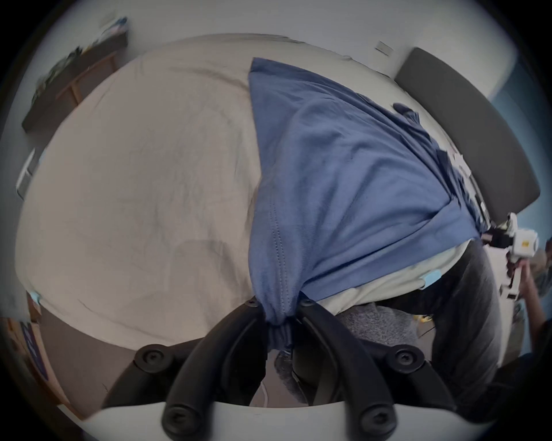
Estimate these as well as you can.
lens-to-point at (169, 220) distance	12.5 centimeters
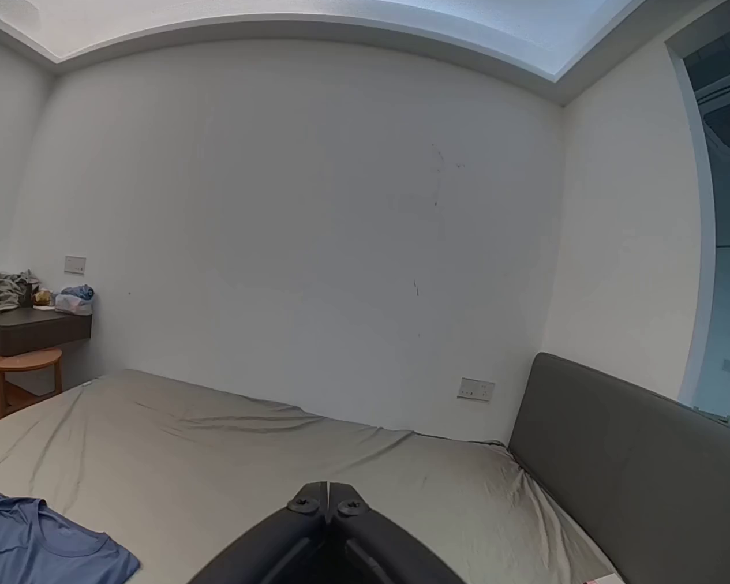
lens-to-point at (172, 543) distance	45.6 centimeters
